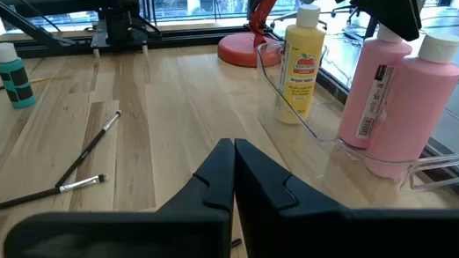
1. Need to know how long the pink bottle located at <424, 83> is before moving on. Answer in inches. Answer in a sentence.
The longest visible dimension of the pink bottle located at <424, 83> is 5.6 in.
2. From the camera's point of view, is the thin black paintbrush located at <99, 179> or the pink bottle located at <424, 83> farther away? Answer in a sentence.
Measured from the camera, the farther of the pink bottle located at <424, 83> and the thin black paintbrush located at <99, 179> is the thin black paintbrush.
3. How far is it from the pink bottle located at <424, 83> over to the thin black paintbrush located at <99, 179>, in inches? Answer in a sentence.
The vector from the pink bottle located at <424, 83> to the thin black paintbrush located at <99, 179> has a length of 13.7 in.
